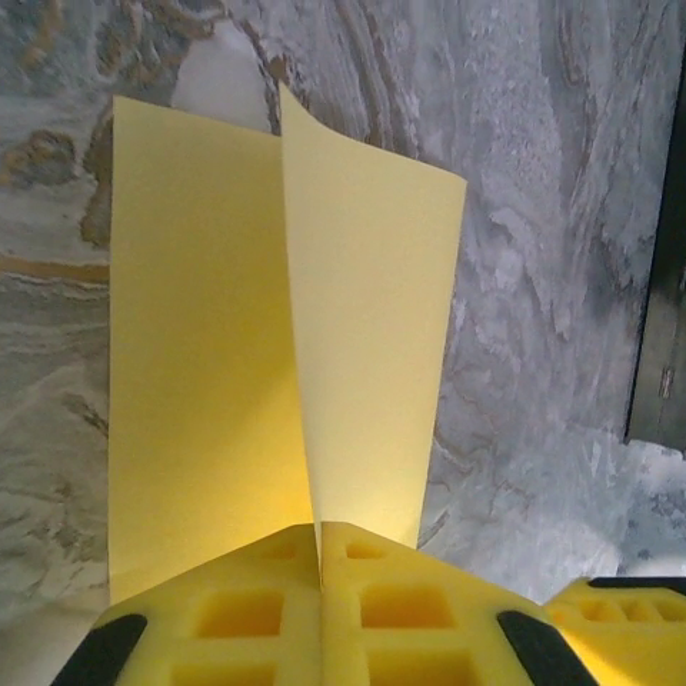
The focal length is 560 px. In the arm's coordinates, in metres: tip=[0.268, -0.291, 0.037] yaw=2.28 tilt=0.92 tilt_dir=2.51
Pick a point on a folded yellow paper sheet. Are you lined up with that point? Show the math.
Folded yellow paper sheet: pixel (202, 315)
Going straight down, the gripper lands at: (225, 510)
Offset right in the picture ≈ -0.004 m
Offset up in the picture ≈ 0.039 m
Picture right, in the arm's axes = (cos(yaw), sin(yaw)) = (cos(2.28), sin(2.28)) = (-0.651, 0.759)
Picture up, in the arm's axes = (-sin(yaw), cos(yaw)) = (-0.759, -0.651)
Move = offset right × picture right + offset up × picture up = -0.004 × (-0.651, 0.759) + 0.039 × (-0.759, -0.651) = (-0.027, -0.028) m
Goal = tip + move = (0.268, -0.291) + (-0.027, -0.028) = (0.241, -0.319) m
Distance to move = √((-0.027)² + (-0.028)²) = 0.039 m
Lined up (within 0.02 m)? 0.039 ≥ 0.02, so no
